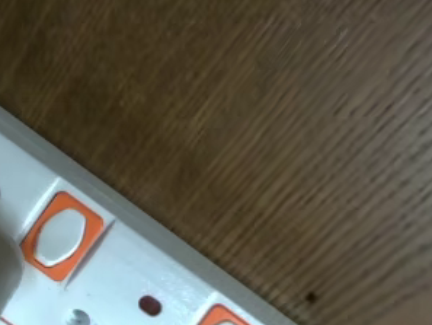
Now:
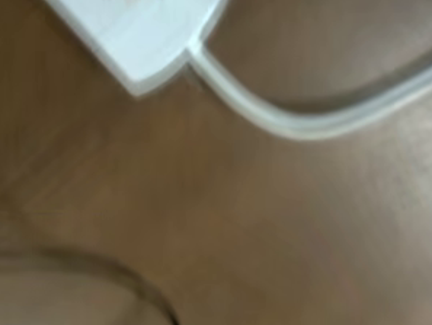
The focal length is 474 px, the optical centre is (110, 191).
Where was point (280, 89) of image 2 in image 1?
out of view
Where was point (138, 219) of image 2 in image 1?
out of view
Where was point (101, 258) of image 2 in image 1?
out of view
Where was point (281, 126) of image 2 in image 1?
out of view
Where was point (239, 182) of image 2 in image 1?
out of view
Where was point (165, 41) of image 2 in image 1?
out of view
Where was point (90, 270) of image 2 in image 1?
out of view
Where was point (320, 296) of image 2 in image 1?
out of view
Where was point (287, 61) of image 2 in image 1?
out of view
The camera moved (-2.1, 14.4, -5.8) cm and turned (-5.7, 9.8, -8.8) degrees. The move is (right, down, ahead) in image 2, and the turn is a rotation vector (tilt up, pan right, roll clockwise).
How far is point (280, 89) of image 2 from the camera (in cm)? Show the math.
Same point in image 1: out of view, so can't triangulate
Depth by eye ≈ 24.7 cm
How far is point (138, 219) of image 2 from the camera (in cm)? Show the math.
Same point in image 1: out of view, so can't triangulate
Depth by eye ≈ 28.2 cm
